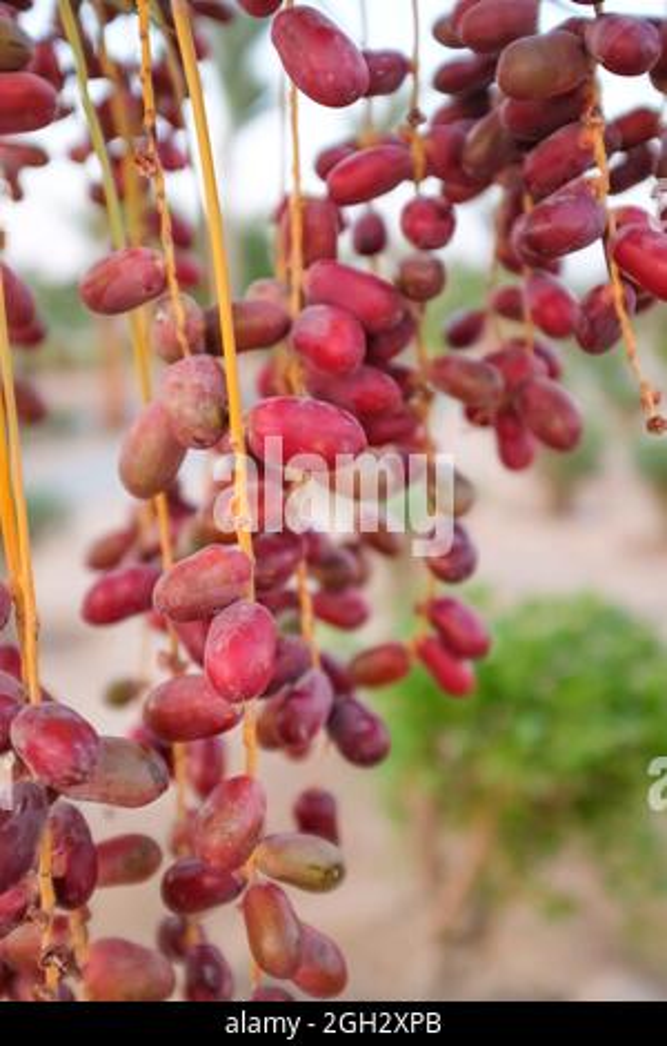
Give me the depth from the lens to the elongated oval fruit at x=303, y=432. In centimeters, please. About 57.4 cm from the camera.
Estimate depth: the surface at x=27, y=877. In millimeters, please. 557 mm, roughly.
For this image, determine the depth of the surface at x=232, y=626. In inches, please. Somewhere near 21.8 in.
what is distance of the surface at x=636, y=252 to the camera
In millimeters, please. Looks like 590 mm.
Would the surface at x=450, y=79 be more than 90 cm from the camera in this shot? No
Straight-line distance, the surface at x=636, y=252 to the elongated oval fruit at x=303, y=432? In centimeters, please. The distance is about 11.2 cm.
